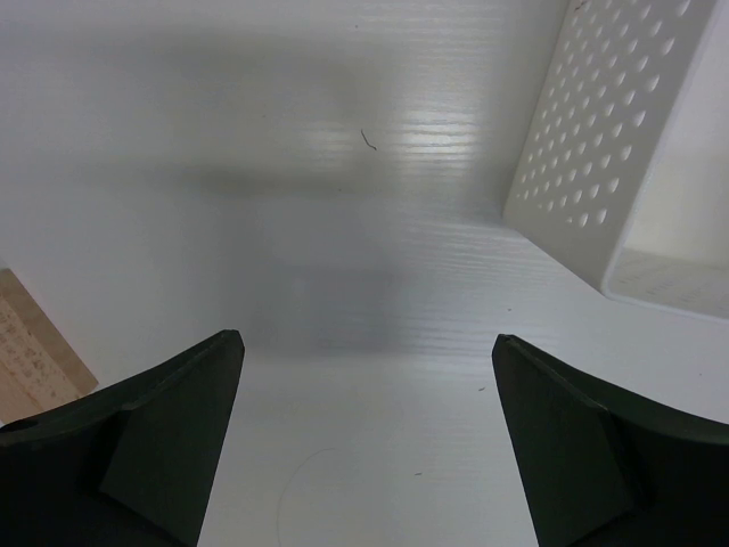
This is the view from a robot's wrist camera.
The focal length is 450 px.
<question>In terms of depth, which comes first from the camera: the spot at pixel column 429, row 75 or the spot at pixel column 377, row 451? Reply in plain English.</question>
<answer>The spot at pixel column 429, row 75 is the nearer one.</answer>
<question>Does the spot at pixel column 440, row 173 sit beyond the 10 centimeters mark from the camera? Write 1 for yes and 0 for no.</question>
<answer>1</answer>
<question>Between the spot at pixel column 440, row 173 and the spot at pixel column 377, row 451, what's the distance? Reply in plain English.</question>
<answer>I get 16.0 centimeters.</answer>
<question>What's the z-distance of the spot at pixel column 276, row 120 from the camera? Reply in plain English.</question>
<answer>That's 20.1 centimeters.</answer>
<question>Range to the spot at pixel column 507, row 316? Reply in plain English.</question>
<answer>The spot at pixel column 507, row 316 sits about 23.2 centimeters away.</answer>
